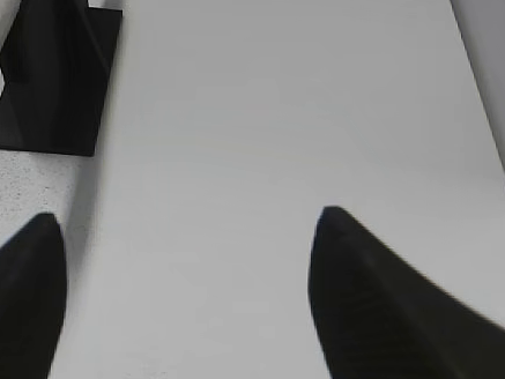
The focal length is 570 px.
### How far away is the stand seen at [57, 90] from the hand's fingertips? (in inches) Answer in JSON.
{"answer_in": 12.2}

